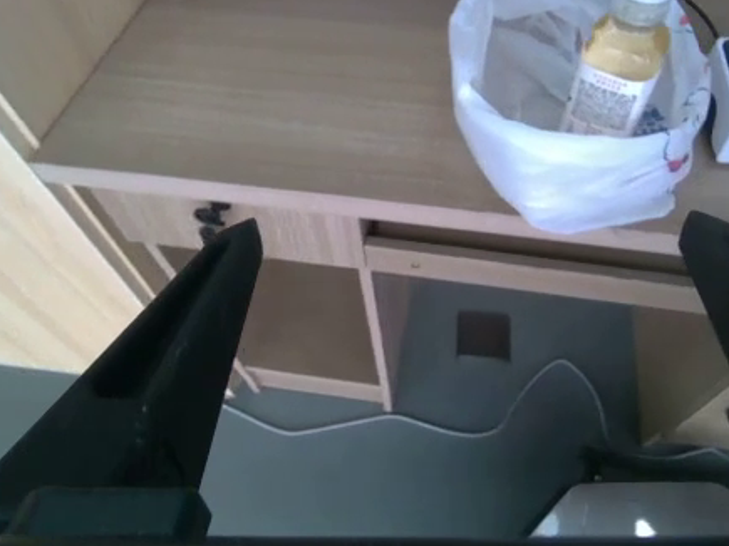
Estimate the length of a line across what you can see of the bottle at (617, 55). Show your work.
Real span: about 5.9 cm
Edges: (585, 44), (661, 70)
Apparent span = sqrt((661 - 585)^2 + (70 - 44)^2) = 80 px
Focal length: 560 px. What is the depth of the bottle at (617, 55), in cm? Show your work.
Depth = focal length * real span / apparent span = 560 * 5.9 / 80 = 41.3 cm
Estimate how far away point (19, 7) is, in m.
0.50
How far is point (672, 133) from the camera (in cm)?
41.6
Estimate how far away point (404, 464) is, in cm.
104.6
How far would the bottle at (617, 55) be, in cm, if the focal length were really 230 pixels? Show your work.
Depth = focal length * real span / apparent span = 230 * 5.9 / 80 = 17.0 cm
